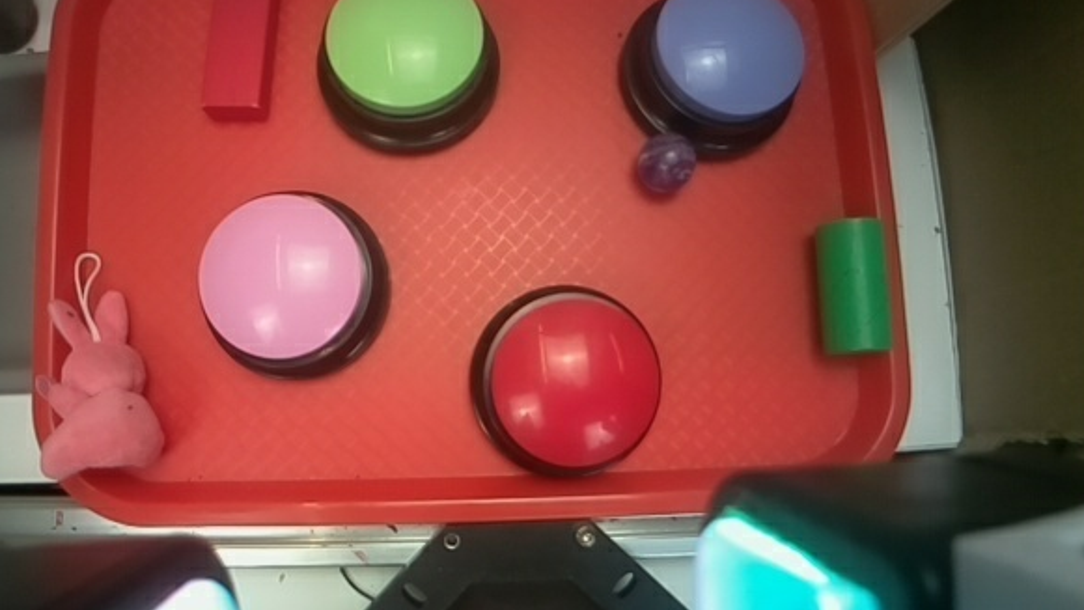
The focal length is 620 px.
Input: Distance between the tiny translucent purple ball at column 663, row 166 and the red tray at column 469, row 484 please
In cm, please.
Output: Straight line: 17.4 cm.
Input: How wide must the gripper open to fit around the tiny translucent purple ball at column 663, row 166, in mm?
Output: Roughly 29 mm.
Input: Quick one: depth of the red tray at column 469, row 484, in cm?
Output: About 29.1 cm from the camera.
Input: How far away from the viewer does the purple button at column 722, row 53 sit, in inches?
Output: Its depth is about 10.7 in.
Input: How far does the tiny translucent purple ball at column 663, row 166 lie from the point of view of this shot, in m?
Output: I'd estimate 0.283 m.
